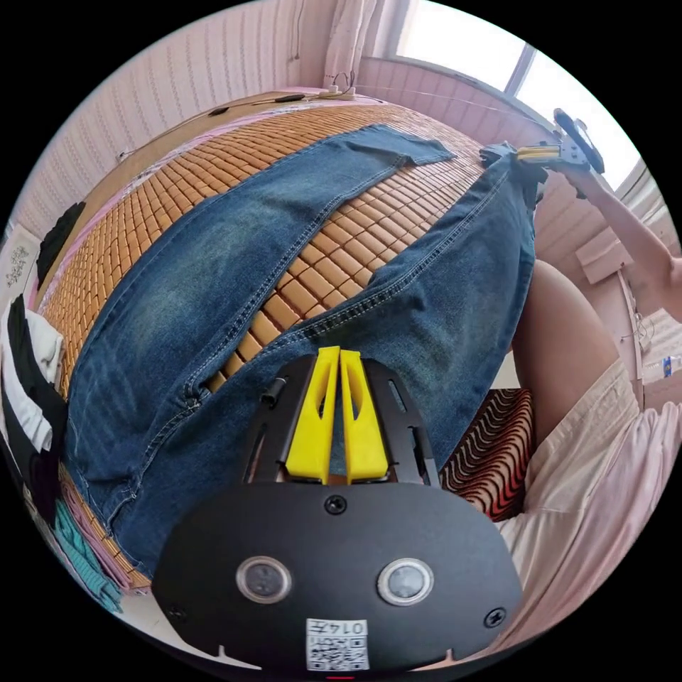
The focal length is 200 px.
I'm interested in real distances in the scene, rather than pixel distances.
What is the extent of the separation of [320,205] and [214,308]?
26.0 centimetres

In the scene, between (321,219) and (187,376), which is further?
(321,219)

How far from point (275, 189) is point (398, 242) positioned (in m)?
0.281

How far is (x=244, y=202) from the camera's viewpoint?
304 mm

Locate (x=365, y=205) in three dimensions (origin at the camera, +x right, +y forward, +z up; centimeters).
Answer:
(3.9, 33.5, 28.3)

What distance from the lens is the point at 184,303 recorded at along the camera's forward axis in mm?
240

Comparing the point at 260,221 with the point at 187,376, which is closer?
the point at 187,376

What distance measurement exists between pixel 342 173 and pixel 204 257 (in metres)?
0.349

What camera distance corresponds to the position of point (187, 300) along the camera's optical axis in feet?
0.793

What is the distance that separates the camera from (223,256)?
0.267 m

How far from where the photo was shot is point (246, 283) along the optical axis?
25.9 centimetres

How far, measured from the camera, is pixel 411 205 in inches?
13.74

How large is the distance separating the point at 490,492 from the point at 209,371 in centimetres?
47.7

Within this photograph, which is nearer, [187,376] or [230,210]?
[187,376]

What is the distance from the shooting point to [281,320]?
0.852 ft

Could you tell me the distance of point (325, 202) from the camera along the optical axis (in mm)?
317

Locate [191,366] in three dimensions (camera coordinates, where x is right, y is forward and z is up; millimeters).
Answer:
(-205, 217, -24)

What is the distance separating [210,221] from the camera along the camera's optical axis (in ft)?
0.931

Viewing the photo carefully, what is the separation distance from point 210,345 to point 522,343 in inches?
23.96

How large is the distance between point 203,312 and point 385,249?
0.996 feet

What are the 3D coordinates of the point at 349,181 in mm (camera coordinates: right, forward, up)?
(9, 345, 365)
